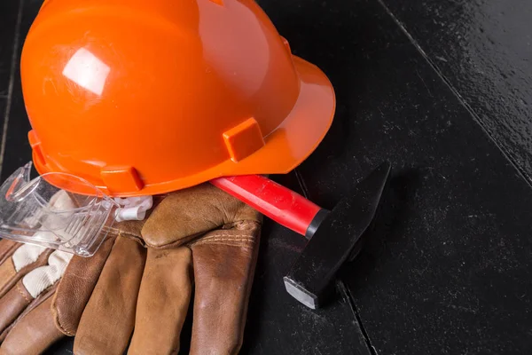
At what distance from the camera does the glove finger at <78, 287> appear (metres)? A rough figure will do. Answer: I'd estimate 0.62 metres.
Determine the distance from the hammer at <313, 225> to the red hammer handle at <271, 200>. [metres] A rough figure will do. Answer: Looks like 0.04 metres.
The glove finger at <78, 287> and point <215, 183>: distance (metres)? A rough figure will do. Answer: They're about 0.13 metres apart.
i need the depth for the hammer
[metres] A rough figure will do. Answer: It's about 0.61 metres away.
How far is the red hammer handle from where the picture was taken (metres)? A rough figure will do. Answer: The red hammer handle sits about 0.63 metres away.
